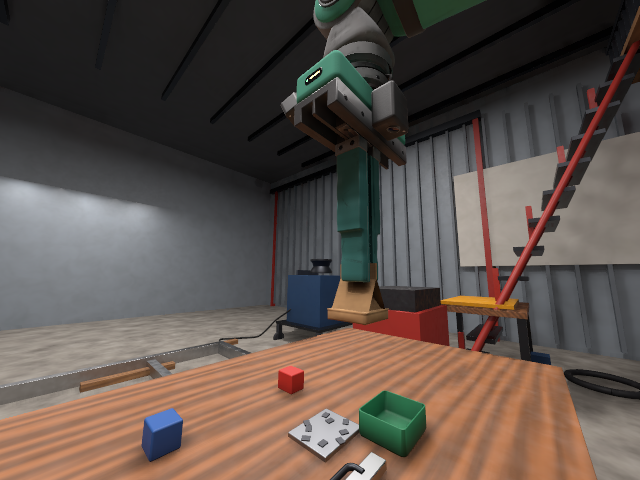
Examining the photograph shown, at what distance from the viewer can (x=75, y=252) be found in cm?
565.2

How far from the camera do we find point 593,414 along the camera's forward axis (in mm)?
2062

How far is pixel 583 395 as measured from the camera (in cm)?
239.6

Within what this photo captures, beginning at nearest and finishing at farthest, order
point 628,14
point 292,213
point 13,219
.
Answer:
point 628,14, point 13,219, point 292,213

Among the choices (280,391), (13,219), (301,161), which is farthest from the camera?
(301,161)

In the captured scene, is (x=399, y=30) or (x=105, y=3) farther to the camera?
(x=105, y=3)

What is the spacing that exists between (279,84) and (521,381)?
575.8 centimetres

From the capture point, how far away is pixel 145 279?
260.74 inches

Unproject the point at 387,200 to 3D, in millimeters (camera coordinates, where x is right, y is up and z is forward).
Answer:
(1841, 1078, 6434)

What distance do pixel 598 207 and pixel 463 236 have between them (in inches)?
75.77

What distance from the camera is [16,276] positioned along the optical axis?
497.5 centimetres

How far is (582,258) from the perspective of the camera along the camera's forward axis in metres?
3.828

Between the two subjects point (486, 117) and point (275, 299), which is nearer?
point (486, 117)

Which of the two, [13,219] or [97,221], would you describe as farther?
[97,221]

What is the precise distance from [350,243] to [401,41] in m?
5.229

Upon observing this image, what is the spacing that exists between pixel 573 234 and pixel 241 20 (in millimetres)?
6394

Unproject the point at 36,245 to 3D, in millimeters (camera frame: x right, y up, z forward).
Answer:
(-6269, -122, 5215)

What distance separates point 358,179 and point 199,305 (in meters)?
8.666

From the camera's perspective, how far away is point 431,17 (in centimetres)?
21.2

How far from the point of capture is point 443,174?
5546 millimetres

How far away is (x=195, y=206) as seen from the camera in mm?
7808

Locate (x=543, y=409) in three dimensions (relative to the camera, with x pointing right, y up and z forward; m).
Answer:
(0.553, -0.420, 0.584)

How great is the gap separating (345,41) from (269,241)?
9.839 m
